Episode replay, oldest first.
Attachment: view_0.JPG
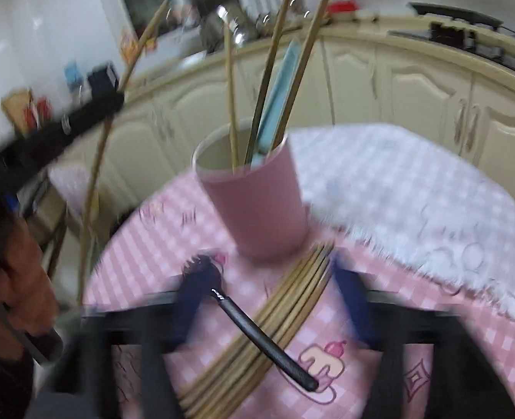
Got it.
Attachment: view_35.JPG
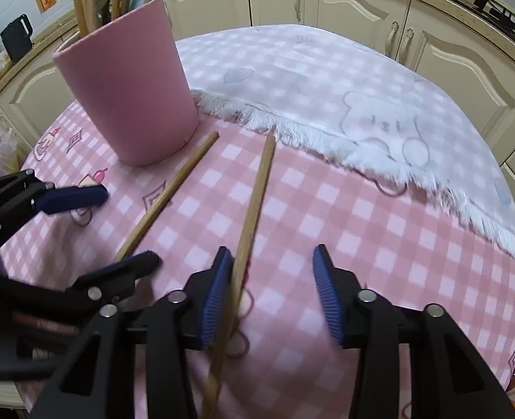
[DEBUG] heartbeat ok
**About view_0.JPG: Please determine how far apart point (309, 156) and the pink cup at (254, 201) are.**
18.1 cm

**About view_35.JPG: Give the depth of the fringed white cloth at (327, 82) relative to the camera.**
18.7 cm

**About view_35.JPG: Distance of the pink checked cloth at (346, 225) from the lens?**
13.2 cm

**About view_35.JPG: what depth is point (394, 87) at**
18.2 cm

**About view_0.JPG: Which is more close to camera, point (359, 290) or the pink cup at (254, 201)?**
point (359, 290)

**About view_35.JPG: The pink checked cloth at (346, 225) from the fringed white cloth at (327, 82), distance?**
13.7 cm

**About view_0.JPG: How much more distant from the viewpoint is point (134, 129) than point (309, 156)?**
64.5 cm

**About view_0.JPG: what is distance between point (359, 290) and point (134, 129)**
115.6 cm

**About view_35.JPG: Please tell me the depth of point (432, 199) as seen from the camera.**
13.0 cm

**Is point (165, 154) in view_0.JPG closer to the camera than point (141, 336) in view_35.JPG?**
no

